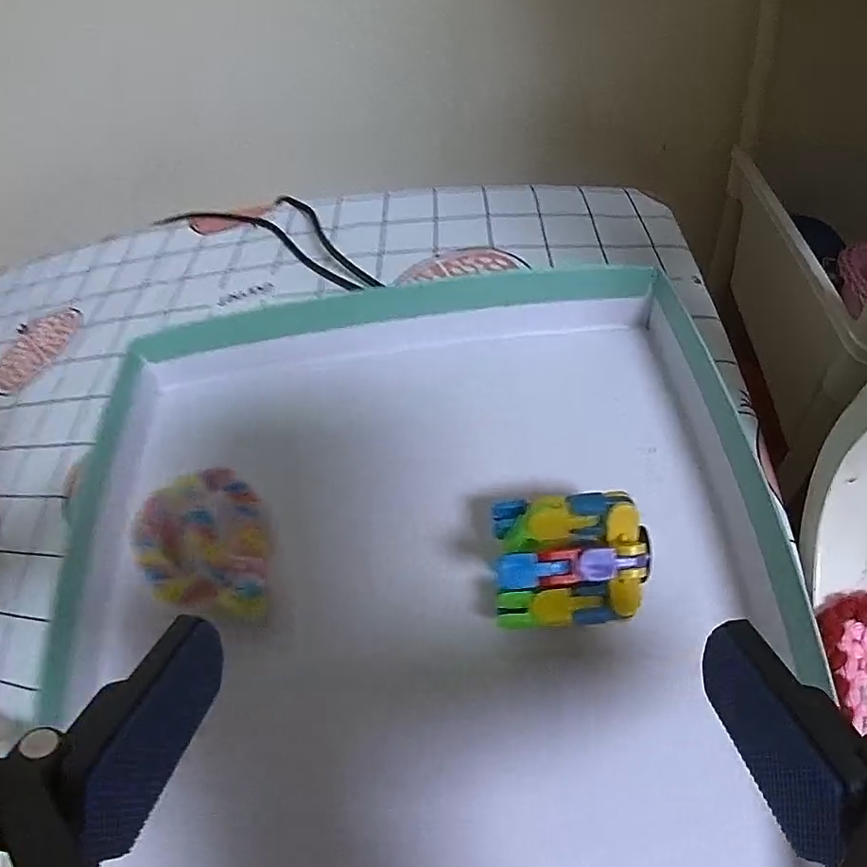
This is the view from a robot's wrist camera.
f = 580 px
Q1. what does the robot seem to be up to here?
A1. It looks like it's moving in to pick up one of the colourful items.

Q2. How wide is the multicoloured block toy at pixel (x=566, y=560), for grasping purposes? A rough figure will do.
A2. about 4 centimeters

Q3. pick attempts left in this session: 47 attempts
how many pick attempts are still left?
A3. 47 attempts

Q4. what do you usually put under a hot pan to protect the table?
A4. a trivet

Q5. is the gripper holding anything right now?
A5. No, there's nothing between the jaws.

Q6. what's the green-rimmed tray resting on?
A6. It's on a white cloth with a dark grid and fruit-like prints.

